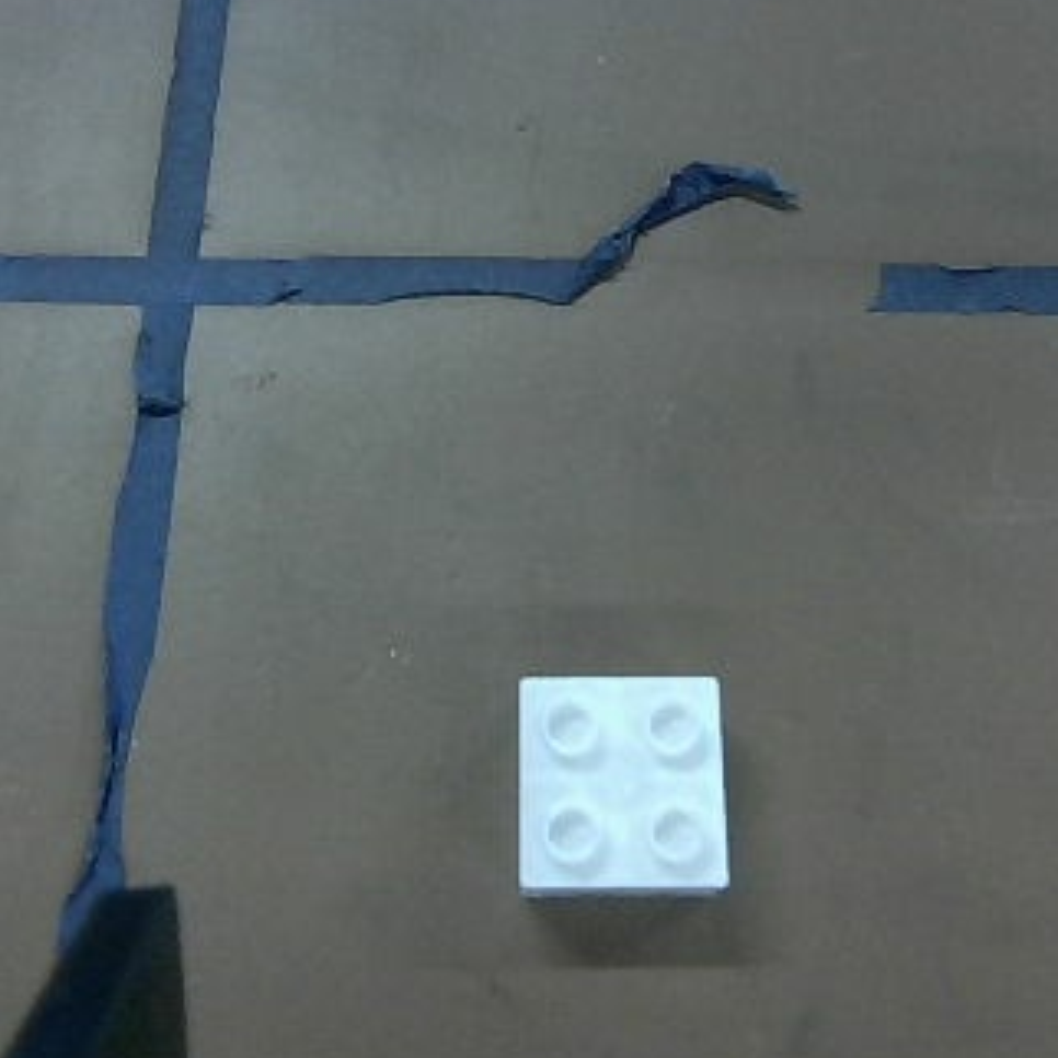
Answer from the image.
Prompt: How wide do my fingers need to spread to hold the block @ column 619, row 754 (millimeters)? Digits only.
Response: 31

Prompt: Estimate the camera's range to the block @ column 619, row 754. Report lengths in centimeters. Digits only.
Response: 23.6

